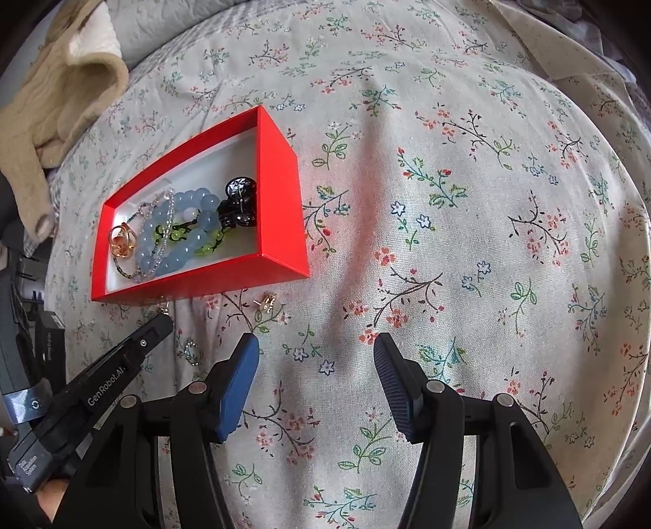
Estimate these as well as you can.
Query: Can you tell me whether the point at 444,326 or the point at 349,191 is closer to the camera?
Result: point at 444,326
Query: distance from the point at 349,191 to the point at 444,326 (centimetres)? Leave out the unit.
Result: 10.2
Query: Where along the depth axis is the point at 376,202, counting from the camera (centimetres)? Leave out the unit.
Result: 14.5
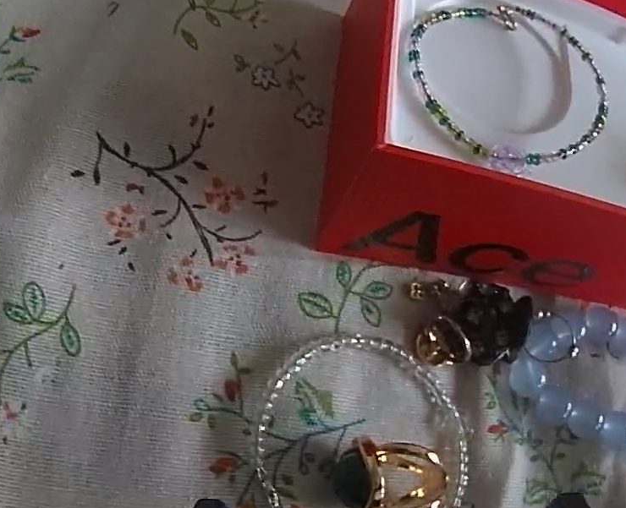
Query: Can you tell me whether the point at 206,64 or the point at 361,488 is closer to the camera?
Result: point at 361,488
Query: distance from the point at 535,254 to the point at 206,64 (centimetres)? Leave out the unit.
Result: 11.2
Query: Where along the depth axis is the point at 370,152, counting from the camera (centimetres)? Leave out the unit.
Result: 12.8
